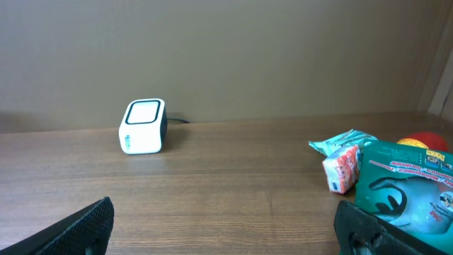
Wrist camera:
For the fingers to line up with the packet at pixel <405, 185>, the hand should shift 24.3cm to the right.
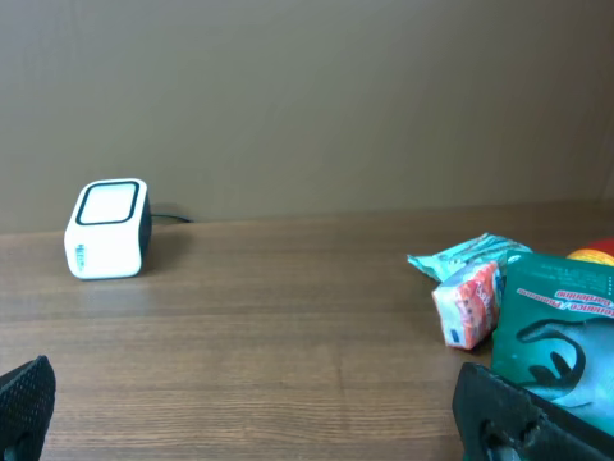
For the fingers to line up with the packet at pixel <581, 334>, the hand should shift 24.3cm to the right.
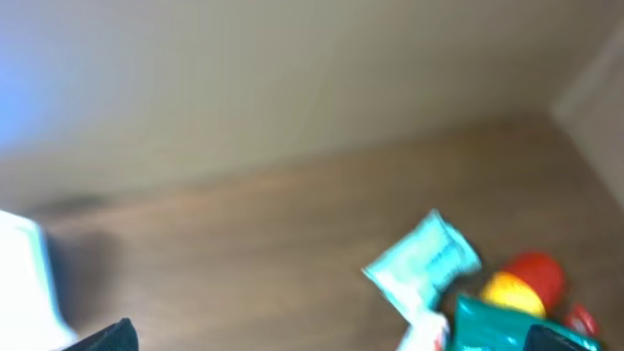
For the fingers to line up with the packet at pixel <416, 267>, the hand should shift 9.7cm to the right.
